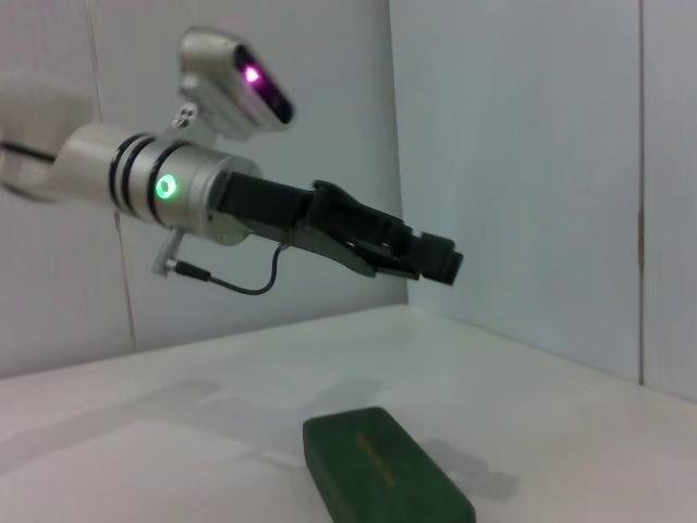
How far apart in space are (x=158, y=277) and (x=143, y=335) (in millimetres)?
76

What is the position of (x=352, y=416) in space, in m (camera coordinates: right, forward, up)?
(-0.003, 0.517, -0.120)

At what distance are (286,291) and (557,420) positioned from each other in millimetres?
447

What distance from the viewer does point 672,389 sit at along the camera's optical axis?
1.957ft

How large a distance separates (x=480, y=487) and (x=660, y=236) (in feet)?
0.89

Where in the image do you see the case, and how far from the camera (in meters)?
(384, 473), 0.432 meters

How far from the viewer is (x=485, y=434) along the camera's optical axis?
0.55m

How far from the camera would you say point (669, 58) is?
0.53m

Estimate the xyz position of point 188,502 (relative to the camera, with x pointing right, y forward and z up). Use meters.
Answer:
(-0.119, 0.474, -0.170)

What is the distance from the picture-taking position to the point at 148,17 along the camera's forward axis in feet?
2.50

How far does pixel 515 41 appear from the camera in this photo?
0.69 metres

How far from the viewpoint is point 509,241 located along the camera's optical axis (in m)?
0.75

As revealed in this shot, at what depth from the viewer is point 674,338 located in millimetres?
580

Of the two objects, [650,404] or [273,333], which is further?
[273,333]

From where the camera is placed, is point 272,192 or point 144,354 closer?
point 272,192

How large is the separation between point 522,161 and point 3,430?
575 millimetres

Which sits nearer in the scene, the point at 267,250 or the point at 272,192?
the point at 272,192

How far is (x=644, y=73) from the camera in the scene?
55.7 cm
